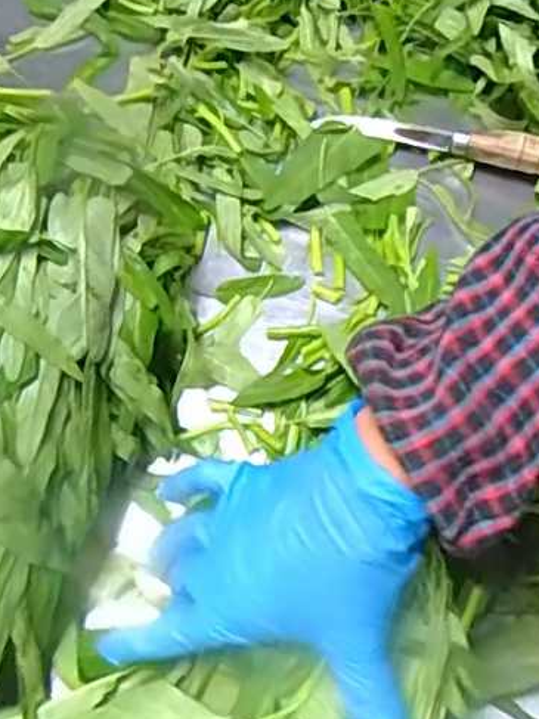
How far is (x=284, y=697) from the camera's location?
1.271ft

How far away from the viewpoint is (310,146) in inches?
23.61

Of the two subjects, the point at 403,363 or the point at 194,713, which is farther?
the point at 194,713

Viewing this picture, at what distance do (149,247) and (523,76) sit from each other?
0.297 metres

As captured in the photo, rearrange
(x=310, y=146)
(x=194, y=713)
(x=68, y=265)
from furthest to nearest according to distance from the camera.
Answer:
(x=310, y=146)
(x=68, y=265)
(x=194, y=713)

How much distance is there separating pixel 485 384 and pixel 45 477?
0.747 ft

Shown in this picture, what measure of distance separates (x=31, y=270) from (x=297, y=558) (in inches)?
8.31

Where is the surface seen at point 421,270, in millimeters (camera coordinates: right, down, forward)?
(102, -60, 562)

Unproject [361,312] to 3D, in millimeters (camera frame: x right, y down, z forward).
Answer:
(61, -31, 554)

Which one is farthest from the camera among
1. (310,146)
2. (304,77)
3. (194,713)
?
(304,77)

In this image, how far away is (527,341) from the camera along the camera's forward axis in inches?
11.63

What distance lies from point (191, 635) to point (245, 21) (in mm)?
472

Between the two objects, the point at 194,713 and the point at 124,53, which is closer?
the point at 194,713

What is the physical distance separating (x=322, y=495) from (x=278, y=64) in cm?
44.5

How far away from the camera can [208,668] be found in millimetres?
402

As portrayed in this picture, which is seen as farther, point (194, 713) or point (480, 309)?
point (194, 713)

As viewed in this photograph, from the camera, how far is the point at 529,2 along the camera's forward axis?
616 mm

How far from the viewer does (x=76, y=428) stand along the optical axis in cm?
44.3

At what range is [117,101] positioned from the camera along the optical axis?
2.116 ft

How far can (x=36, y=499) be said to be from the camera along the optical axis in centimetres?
41.0

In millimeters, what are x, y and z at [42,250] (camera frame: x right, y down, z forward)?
(-121, -58, 443)

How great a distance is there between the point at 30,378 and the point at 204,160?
0.253 metres

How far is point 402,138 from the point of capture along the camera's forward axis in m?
0.616
